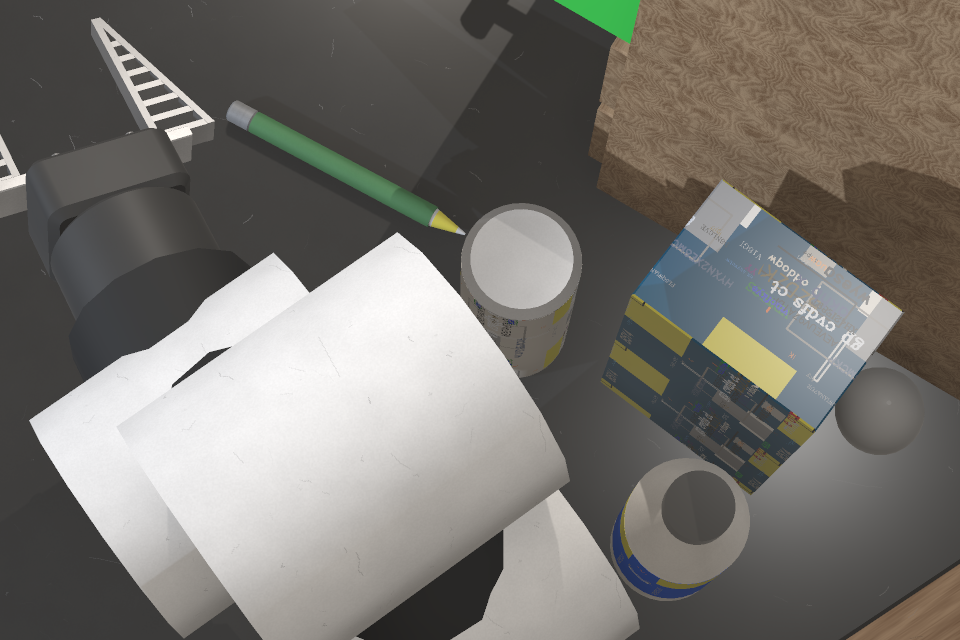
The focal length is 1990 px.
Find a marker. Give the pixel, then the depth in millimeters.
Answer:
(339, 167), 1003 millimeters

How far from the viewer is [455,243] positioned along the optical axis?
1.006m

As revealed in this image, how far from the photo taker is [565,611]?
747 millimetres

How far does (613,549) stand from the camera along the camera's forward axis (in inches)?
37.58

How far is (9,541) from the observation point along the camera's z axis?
0.969 metres

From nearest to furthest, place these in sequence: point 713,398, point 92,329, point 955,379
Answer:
point 92,329 → point 713,398 → point 955,379

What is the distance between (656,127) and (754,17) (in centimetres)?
16.2

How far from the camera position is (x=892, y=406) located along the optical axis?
3.103ft

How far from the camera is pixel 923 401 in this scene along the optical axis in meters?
0.990

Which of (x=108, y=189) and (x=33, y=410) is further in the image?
(x=33, y=410)

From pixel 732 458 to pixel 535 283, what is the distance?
146 mm

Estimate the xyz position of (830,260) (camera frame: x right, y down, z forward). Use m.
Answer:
(0.144, -0.024, 0.819)

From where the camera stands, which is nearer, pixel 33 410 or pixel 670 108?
pixel 670 108

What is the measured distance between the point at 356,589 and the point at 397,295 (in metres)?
0.100

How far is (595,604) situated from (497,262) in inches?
6.99

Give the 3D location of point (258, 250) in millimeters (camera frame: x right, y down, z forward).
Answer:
(-112, -35, 1004)

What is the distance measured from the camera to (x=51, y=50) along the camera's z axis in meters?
1.027

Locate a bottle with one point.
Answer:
(679, 529)

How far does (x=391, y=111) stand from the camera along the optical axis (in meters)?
1.022
